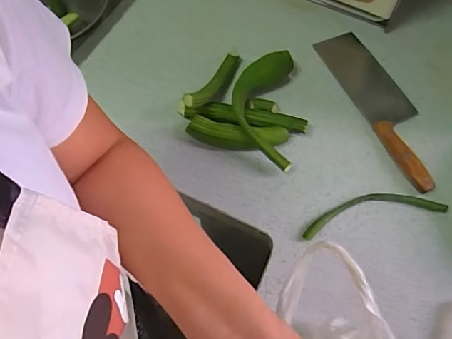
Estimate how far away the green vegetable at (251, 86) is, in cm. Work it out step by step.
Edge pixels: (286, 50), (282, 171)
True span: about 18.9 cm
Span in pixels = sqrt((286 - 282)^2 + (171 - 50)^2) = 121 px
Focal length: about 400 px
Depth = focal length * true span / span in pixels = 400 * 18.9 / 121 = 62.5 cm
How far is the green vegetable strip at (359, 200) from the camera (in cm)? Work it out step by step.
Edge pixels: (301, 234), (448, 204)
True span: about 21.3 cm
Span in pixels = sqrt((448 - 301)^2 + (234 - 204)^2) = 150 px
Depth = focal length * true span / span in pixels = 400 * 21.3 / 150 = 56.8 cm
